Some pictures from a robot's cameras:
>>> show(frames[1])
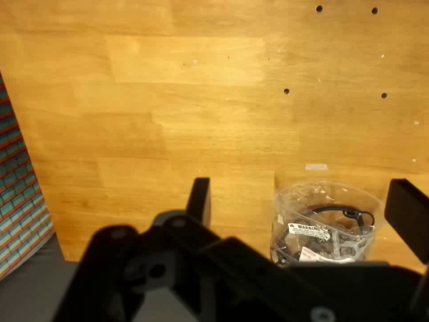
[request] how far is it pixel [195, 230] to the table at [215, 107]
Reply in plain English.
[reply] The distance from pixel [195, 230] to the table at [215, 107] is 496 mm.
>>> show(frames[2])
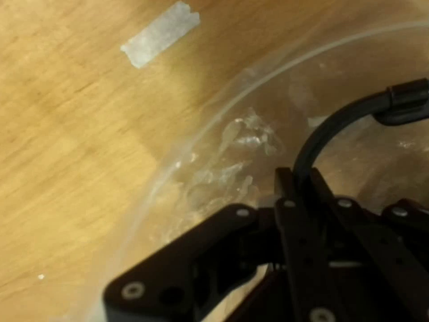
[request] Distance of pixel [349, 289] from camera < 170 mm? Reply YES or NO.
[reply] YES.
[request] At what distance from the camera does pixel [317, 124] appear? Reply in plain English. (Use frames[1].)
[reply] The camera is separated from pixel [317, 124] by 566 mm.
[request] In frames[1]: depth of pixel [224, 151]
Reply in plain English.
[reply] The estimated depth of pixel [224, 151] from the camera is 628 mm.
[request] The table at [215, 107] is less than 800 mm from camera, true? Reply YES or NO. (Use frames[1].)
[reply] YES.
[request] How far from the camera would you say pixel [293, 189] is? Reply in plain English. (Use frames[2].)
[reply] The camera sees pixel [293, 189] at a depth of 140 mm.
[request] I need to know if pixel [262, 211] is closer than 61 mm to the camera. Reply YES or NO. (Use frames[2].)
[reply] NO.
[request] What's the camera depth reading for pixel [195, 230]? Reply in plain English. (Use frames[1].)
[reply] Along the camera's viewing axis, pixel [195, 230] is 111 mm out.
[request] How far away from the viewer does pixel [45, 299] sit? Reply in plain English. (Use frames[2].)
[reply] From where the picture was taken, pixel [45, 299] is about 282 mm away.
